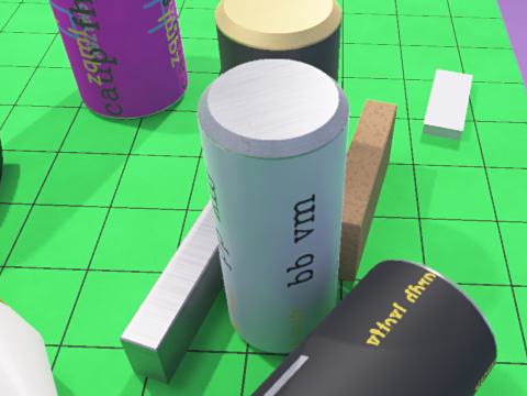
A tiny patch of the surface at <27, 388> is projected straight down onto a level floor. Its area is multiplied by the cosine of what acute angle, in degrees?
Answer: approximately 43°
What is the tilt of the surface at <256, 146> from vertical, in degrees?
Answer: approximately 45°
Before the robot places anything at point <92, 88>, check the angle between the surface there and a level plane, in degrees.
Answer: approximately 90°
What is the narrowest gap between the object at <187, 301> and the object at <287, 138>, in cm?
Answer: approximately 0.8 cm
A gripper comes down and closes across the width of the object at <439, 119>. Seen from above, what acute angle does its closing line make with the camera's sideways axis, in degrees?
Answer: approximately 22°
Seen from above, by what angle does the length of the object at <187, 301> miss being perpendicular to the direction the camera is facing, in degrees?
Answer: approximately 67°
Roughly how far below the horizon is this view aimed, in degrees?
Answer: approximately 47°
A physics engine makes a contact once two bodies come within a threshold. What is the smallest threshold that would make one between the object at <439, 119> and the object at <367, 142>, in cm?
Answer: approximately 3.7 cm
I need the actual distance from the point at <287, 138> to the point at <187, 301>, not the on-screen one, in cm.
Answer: approximately 11.4 cm
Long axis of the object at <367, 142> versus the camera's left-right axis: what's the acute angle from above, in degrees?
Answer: approximately 71°
